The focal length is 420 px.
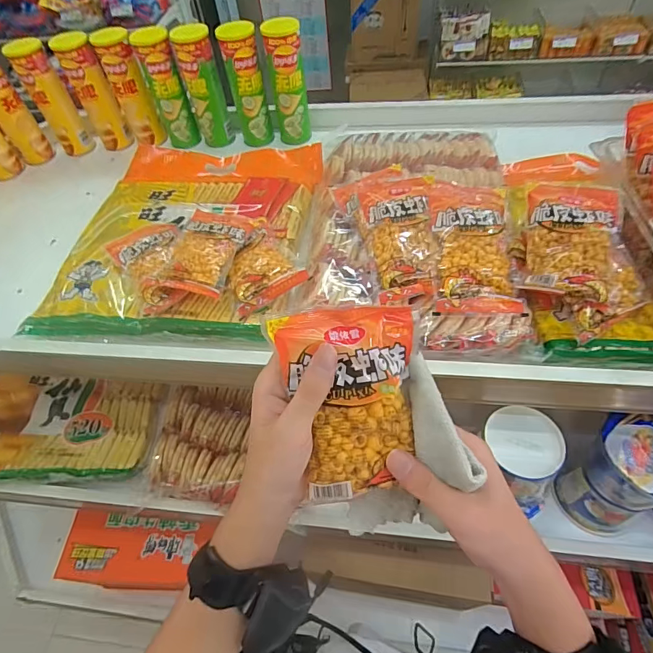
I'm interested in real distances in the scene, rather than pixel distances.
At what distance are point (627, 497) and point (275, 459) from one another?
58.5 centimetres

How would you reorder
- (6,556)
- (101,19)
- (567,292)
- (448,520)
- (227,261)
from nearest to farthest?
(448,520) < (567,292) < (227,261) < (6,556) < (101,19)

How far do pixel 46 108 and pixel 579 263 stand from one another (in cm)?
100.4

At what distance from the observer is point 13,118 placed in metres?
0.85

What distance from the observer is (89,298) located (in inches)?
24.36

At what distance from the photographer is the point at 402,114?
0.97 m

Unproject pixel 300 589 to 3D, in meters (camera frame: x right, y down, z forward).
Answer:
(-0.019, 0.194, 0.307)

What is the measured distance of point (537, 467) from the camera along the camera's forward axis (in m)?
0.56

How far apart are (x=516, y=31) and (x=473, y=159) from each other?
198.0 centimetres

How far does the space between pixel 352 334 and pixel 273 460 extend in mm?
103

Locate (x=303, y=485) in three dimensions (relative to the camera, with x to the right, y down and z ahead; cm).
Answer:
(-1.8, 12.1, 31.7)

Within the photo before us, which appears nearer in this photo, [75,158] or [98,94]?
[98,94]

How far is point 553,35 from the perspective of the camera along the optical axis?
2092 millimetres

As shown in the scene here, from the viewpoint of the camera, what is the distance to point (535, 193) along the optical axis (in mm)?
535

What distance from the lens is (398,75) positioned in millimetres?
2206

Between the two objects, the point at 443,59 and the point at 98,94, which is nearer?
the point at 98,94

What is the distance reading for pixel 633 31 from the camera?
2095mm

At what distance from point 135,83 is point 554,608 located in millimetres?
1030

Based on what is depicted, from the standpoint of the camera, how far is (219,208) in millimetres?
711

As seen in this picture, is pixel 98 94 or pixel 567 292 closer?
pixel 567 292

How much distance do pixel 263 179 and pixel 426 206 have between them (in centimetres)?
34.0

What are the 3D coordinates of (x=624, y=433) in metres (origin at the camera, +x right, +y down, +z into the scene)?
(0.400, 0.143, 0.559)

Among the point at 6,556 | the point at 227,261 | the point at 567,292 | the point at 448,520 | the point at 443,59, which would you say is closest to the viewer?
the point at 448,520
